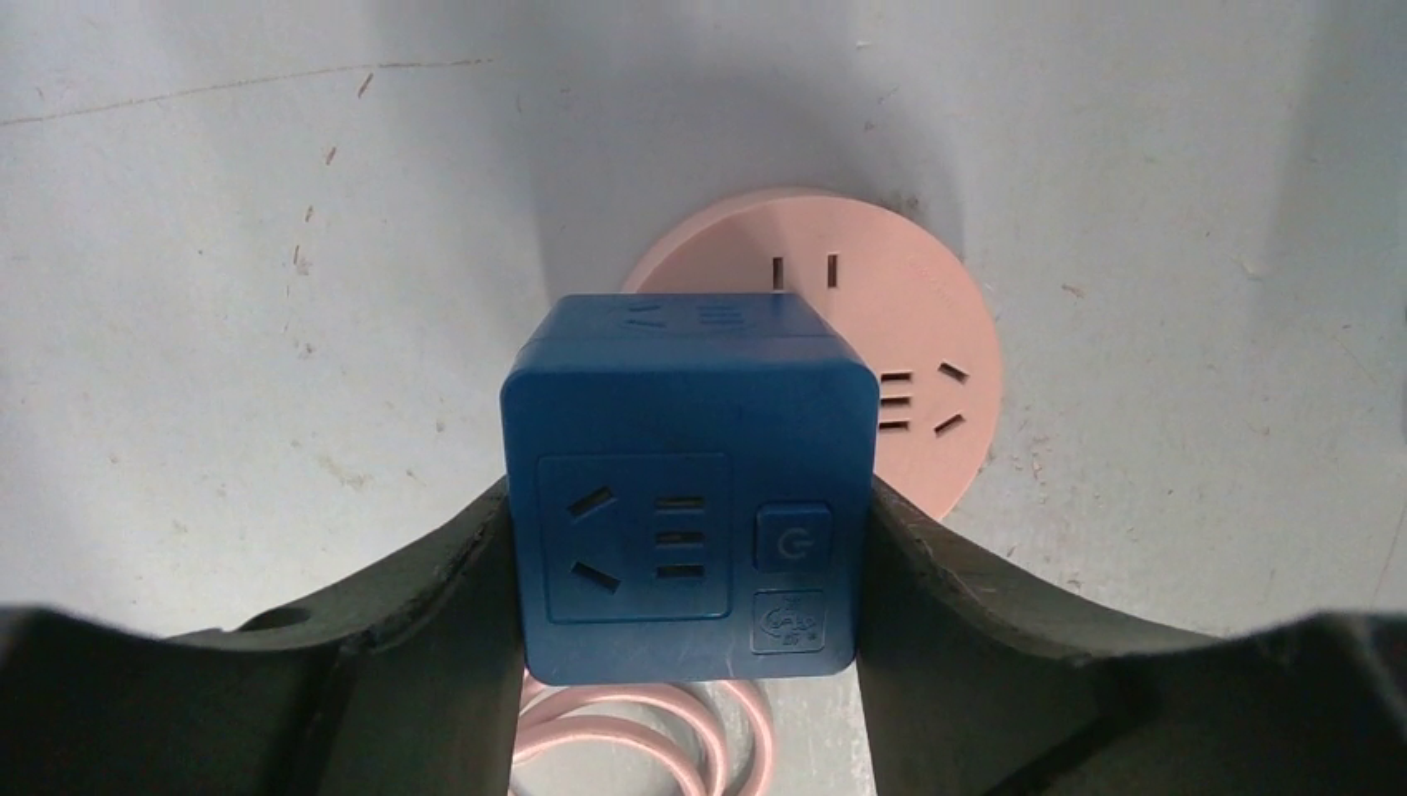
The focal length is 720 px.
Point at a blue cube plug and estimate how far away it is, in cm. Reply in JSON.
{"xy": [691, 402], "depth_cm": 10.8}
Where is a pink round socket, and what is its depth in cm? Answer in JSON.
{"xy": [803, 241], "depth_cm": 16.8}
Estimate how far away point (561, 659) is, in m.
0.122
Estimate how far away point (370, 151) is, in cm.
17.4
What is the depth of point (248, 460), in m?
0.197
